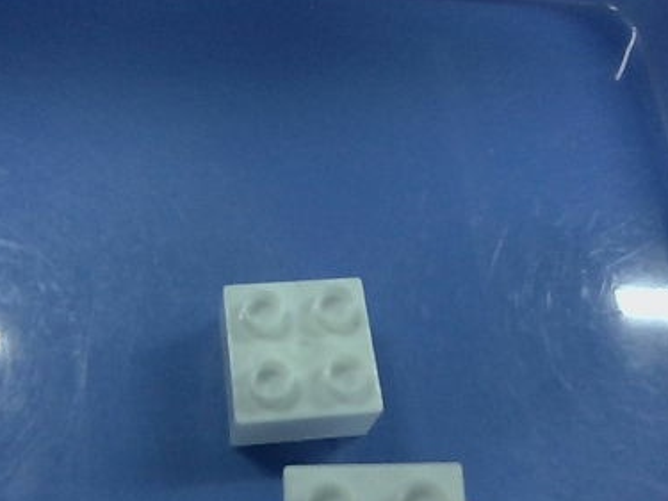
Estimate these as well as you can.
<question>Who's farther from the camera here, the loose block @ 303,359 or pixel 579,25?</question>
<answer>I'd go with pixel 579,25.</answer>
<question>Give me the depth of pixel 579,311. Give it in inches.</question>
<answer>Estimated at 8.7 inches.</answer>
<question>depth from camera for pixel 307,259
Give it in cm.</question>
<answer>I'd estimate 21.4 centimeters.</answer>
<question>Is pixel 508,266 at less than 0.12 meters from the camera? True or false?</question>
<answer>False</answer>
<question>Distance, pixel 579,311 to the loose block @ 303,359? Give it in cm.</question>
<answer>Around 8.3 centimeters, point to point.</answer>
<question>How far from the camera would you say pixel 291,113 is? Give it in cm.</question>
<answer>The camera is 23.5 centimeters from pixel 291,113.</answer>
